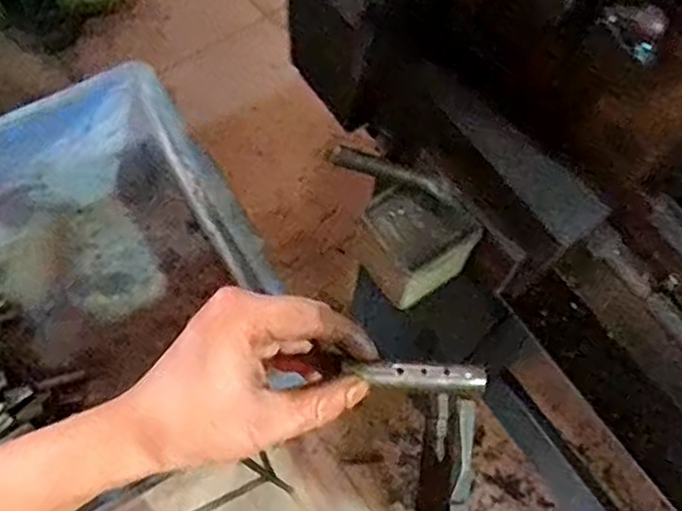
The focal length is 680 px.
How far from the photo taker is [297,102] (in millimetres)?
1553

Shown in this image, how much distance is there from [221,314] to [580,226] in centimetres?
36.0

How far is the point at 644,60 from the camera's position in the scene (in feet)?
1.35

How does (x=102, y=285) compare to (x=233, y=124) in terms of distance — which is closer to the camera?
(x=102, y=285)

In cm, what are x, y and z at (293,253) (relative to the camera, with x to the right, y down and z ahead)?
(-10.6, -0.4, 151.7)

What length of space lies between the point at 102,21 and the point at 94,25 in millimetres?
23

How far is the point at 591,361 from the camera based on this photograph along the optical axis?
0.68 metres

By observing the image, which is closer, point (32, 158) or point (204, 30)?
point (32, 158)

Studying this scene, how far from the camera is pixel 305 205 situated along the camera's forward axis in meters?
1.53

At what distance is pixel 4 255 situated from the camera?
0.76 metres

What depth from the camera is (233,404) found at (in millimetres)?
298

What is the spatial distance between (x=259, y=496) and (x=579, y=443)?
2.178 feet

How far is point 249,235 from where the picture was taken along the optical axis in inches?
23.55

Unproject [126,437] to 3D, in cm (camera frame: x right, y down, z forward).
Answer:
(-9.6, 8.1, 30.2)

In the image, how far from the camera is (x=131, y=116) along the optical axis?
2.325 ft

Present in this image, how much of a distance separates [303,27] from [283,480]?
2.956 ft

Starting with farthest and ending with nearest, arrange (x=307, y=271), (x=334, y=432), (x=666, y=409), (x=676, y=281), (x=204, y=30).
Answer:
(x=204, y=30), (x=307, y=271), (x=334, y=432), (x=666, y=409), (x=676, y=281)

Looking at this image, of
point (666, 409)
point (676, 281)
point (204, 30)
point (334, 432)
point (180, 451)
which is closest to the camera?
point (180, 451)

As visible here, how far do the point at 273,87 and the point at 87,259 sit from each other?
922mm

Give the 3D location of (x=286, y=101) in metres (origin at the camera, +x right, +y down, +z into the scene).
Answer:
(-0.125, -0.357, 1.565)

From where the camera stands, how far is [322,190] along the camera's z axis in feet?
5.01

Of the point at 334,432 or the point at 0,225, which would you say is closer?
the point at 0,225

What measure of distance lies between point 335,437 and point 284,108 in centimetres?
74.4
